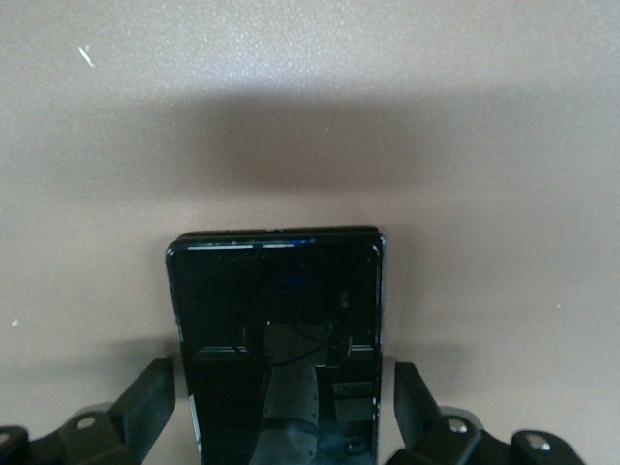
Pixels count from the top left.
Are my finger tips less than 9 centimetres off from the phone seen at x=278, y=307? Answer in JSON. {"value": true}
